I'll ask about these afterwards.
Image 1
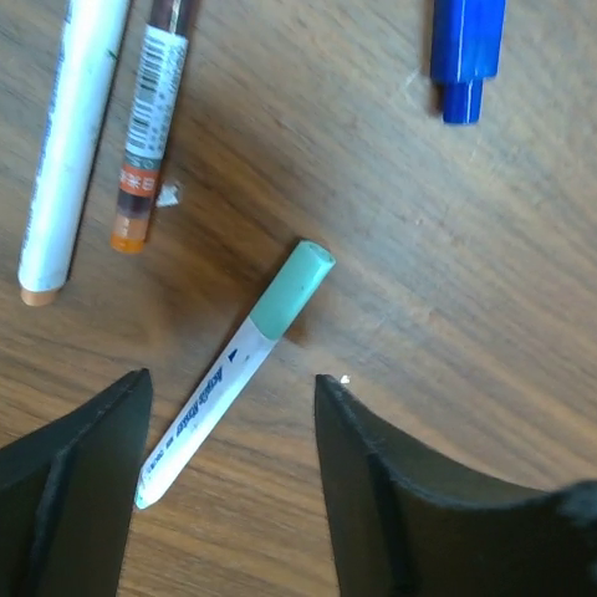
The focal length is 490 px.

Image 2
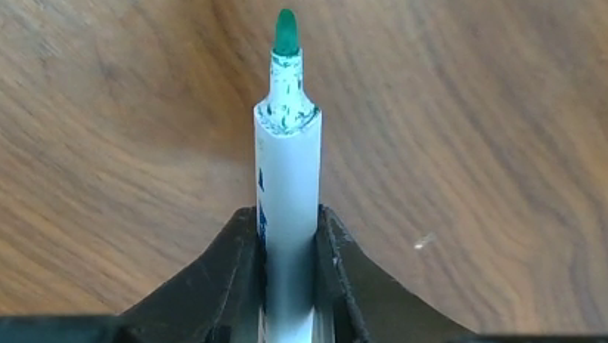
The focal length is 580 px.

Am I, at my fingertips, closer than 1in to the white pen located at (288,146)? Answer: no
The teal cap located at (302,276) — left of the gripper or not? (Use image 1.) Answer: no
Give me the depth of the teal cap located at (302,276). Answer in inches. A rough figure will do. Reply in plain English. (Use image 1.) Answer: The estimated depth of the teal cap located at (302,276) from the camera is 6in.
